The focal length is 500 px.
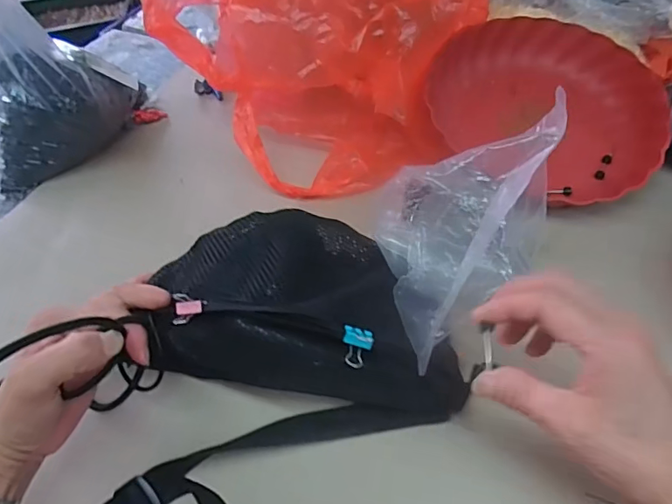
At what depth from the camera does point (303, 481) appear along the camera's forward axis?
374 millimetres

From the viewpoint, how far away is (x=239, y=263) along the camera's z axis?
1.302 feet

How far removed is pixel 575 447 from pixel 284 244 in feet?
0.783

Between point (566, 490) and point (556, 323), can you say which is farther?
point (566, 490)

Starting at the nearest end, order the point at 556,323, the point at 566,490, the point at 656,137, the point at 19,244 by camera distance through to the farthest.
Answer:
the point at 556,323, the point at 566,490, the point at 656,137, the point at 19,244

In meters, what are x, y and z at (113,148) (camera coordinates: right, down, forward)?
(-0.277, -0.131, 0.638)

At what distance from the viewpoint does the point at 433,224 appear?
0.343m

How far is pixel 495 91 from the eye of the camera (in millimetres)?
583

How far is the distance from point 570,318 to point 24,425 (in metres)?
0.321

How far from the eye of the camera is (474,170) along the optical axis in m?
0.332

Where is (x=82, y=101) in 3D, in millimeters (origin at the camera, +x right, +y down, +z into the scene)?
(-269, -161, 544)

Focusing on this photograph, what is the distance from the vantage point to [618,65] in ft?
1.748

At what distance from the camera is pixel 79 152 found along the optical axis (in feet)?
1.957

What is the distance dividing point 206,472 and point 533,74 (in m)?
0.533

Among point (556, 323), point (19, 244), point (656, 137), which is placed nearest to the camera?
point (556, 323)

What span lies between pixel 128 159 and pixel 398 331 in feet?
1.431

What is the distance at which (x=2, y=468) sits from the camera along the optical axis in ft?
1.068

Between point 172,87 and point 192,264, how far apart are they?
400 millimetres

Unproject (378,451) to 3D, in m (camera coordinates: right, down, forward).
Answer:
(0.033, 0.146, 0.382)

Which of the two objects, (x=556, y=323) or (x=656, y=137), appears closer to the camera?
(x=556, y=323)

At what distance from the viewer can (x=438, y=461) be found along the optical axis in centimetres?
37.6

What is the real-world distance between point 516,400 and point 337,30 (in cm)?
36.2

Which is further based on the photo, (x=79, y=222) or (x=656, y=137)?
(x=79, y=222)
